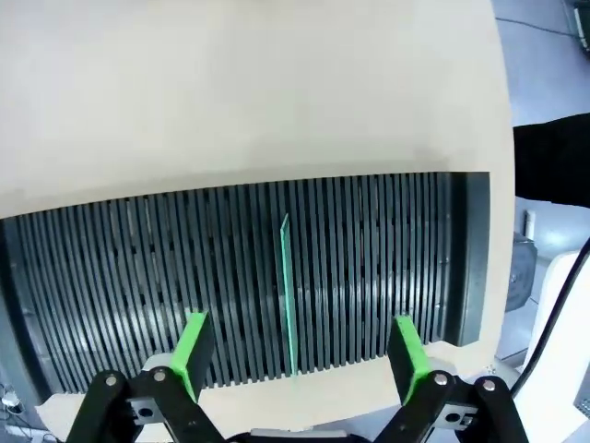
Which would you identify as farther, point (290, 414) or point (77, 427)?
point (290, 414)

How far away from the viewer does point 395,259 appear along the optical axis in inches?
11.51

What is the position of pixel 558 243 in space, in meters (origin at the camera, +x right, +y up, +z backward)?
(1.614, -0.077, -1.560)

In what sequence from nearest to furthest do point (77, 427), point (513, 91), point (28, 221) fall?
1. point (77, 427)
2. point (28, 221)
3. point (513, 91)

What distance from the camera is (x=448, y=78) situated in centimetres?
30.0

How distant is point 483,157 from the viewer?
1.063 ft

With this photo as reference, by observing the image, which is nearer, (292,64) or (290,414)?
(292,64)

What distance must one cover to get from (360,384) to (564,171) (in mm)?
787

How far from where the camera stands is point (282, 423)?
31.9cm

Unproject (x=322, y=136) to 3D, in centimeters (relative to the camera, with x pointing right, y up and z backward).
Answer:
(2.5, 8.3, -28.2)

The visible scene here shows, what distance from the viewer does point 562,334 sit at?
0.44 metres

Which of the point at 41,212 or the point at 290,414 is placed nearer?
the point at 41,212

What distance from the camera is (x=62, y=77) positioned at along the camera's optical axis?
0.725 feet

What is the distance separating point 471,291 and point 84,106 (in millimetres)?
398

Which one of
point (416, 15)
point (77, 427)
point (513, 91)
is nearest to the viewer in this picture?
point (77, 427)

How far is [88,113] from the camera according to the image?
23.4 cm

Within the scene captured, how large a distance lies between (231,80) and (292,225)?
0.13 meters

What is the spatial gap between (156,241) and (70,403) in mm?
223

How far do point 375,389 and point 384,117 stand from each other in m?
0.29

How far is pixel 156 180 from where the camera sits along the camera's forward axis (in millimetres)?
258

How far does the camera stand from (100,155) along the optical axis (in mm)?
243

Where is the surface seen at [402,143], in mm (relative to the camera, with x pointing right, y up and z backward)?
(104, 84, -299)

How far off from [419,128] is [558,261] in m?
0.34
